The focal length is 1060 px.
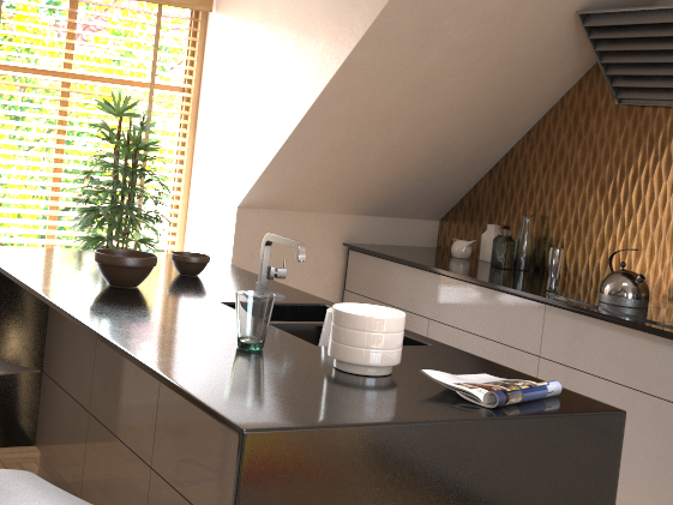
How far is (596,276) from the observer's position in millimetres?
4927

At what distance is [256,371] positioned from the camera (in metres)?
2.49

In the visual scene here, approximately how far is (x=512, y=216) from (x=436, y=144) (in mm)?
566

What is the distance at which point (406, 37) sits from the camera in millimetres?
4438

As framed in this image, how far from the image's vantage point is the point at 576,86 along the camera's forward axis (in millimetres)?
5066

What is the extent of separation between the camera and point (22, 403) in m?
4.26

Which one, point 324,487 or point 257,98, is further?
point 257,98

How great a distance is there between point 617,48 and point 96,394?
8.45 feet

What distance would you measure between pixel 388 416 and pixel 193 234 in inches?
143

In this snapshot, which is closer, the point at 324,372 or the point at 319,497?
the point at 319,497

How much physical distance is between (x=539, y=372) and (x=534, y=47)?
1448 millimetres

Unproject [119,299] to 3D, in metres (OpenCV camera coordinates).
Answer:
(-0.66, 0.14, 3.24)

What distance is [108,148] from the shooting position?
560 centimetres

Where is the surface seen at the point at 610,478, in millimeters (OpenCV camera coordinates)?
(634, 520, 2528)

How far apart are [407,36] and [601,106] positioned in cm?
108

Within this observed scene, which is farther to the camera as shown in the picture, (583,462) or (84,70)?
(84,70)

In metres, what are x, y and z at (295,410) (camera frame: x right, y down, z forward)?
(-0.08, 0.32, 2.18)

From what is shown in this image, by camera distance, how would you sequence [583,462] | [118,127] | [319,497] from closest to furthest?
[319,497] → [583,462] → [118,127]

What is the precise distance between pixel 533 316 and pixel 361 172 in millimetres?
1302

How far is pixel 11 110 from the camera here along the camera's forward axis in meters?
5.22

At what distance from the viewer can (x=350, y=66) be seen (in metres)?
4.52

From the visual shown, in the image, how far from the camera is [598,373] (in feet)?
13.4

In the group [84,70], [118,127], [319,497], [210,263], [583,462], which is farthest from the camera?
[84,70]
